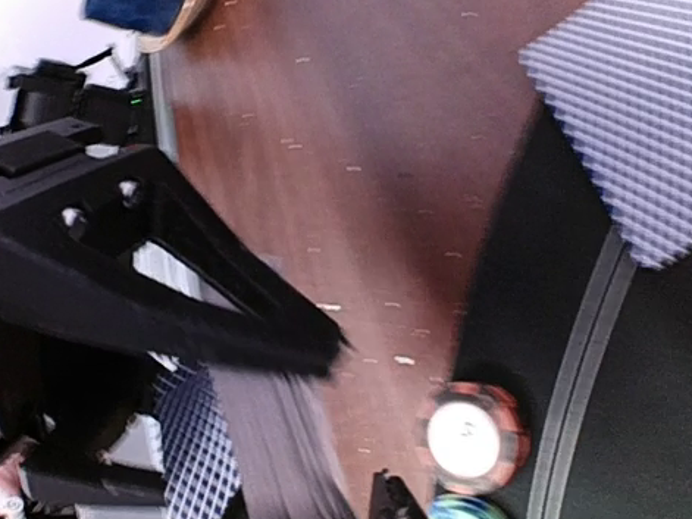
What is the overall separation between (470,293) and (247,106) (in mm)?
210

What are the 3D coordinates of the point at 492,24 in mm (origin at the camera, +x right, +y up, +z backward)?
(59, 91, -174)

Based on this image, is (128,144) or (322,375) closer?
(322,375)

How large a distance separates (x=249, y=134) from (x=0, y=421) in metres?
0.242

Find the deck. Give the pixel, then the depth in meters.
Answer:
(191, 450), 0.120 meters

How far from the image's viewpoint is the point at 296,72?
0.897ft

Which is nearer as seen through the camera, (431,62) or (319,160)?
(431,62)

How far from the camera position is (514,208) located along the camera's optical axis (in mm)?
163

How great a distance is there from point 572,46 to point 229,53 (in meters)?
0.269

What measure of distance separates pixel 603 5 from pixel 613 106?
0.120 feet

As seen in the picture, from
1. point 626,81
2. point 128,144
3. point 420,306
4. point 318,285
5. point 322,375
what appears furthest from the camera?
point 128,144

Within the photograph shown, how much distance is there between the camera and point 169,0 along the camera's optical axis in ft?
1.285

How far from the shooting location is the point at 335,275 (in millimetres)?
235

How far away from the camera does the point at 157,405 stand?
5.55 inches

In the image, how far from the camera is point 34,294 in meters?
0.083

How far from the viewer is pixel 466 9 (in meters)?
0.184

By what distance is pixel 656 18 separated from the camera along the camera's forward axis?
120mm

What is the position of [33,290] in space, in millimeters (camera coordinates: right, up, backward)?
(-60, -7, -82)
